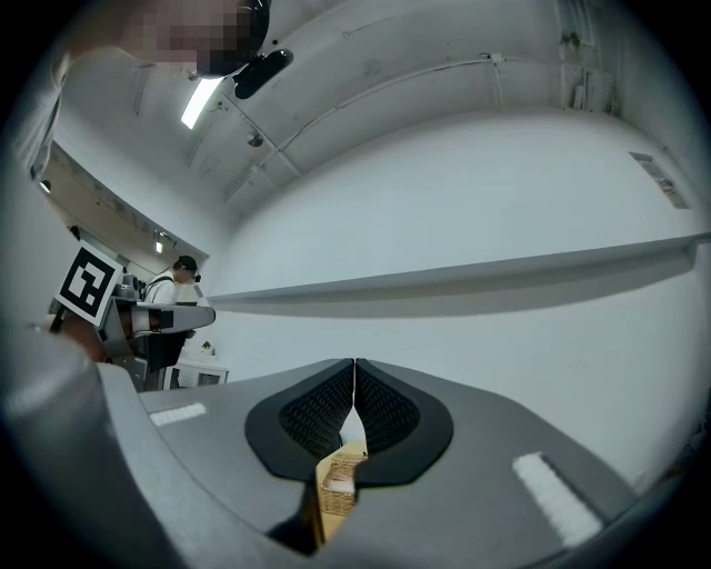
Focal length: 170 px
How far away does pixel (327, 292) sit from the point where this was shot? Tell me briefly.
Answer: About 101.0 centimeters.
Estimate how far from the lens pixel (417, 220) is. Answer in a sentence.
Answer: I'd say 74.4 centimeters.
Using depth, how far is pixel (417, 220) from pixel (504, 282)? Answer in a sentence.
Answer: I get 48.4 centimeters.
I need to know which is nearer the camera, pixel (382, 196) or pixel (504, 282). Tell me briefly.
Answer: Pixel (504, 282).
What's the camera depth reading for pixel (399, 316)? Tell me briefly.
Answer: Looks like 76.2 centimeters.
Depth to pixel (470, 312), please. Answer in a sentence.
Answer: I'd say 61.6 centimeters.
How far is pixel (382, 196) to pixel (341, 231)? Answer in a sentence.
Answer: The distance is about 32.9 centimeters.
